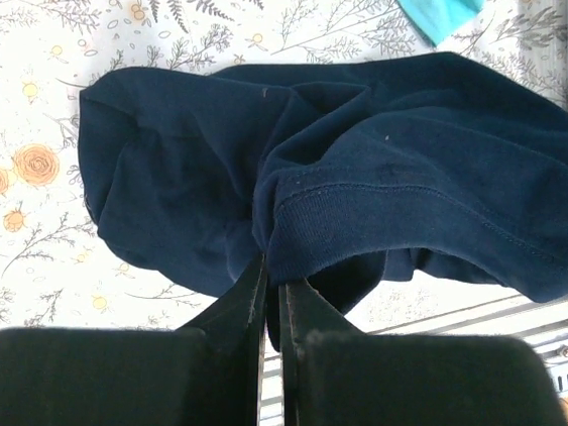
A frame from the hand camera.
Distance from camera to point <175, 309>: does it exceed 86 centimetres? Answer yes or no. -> No
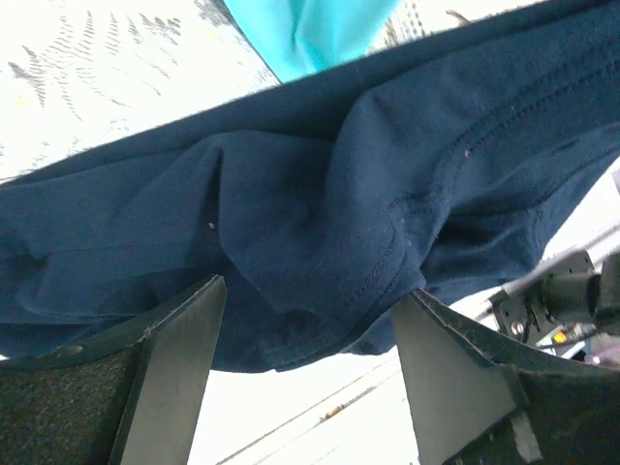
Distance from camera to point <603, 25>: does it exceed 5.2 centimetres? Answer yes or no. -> Yes
